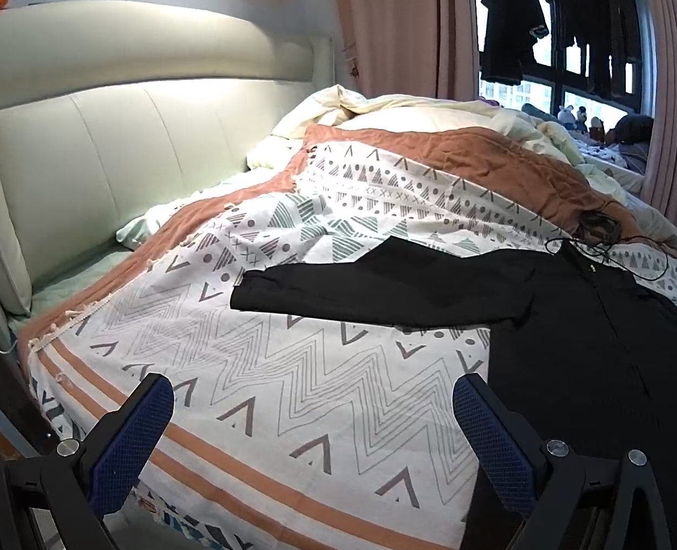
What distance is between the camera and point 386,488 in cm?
24.7

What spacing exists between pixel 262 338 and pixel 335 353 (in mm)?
102

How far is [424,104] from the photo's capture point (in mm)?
1097

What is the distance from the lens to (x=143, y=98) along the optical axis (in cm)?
67.0

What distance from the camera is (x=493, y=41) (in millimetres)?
1498

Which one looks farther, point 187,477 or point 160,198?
point 160,198

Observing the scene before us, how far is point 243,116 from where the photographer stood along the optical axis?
105.3 centimetres

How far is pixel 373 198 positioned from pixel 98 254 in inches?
27.96

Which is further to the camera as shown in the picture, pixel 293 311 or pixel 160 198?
pixel 160 198

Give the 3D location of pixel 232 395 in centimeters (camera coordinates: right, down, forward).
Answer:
(-10.9, 12.6, 32.1)

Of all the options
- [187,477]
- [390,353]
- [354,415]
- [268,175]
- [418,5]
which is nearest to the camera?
[187,477]

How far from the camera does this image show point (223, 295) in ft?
1.721

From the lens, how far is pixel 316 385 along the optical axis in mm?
360

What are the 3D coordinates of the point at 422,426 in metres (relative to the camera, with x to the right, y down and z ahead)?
(0.089, 0.154, 0.311)

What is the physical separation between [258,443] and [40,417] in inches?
13.18

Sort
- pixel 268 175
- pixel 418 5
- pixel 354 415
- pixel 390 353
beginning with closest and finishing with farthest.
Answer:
pixel 354 415 < pixel 390 353 < pixel 268 175 < pixel 418 5

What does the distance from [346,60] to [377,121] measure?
2.812 feet

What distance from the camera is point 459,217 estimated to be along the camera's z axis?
831 millimetres

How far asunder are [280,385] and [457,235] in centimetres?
59.8

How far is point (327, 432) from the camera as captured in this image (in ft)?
0.972

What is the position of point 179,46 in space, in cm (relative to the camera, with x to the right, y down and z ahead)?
(-45.9, -69.2, 74.7)

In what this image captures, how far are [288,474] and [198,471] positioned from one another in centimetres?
8.3

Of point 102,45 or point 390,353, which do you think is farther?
point 102,45
